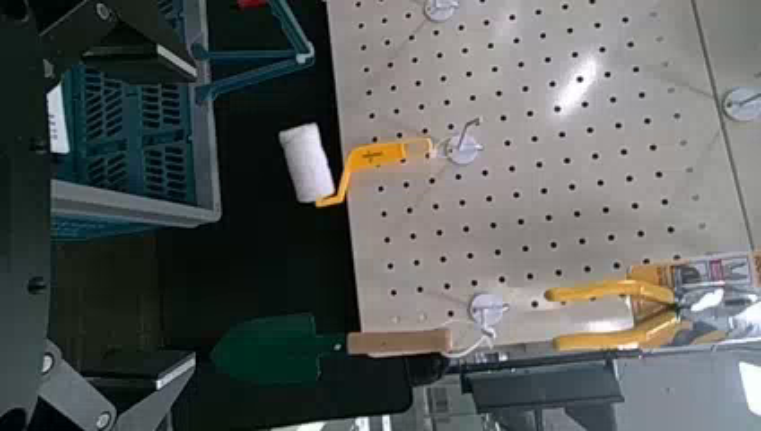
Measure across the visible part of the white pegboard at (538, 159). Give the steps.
Real size ≈ 38.4 cm
Edges: (353, 179), (723, 141)
Size in pixels = √((723 - 353)² + (179 - 141)²) = 372 px
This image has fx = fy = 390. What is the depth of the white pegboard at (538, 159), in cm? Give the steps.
Distance = focal length · real size / size in pixels = 390 · 38.4 / 372 = 40.3 cm
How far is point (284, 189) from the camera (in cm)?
47.0
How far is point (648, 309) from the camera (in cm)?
31.1
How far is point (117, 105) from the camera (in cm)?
39.4
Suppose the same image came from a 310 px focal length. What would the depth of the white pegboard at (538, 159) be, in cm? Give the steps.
Distance = focal length · real size / size in pixels = 310 · 38.4 / 372 = 32.0 cm
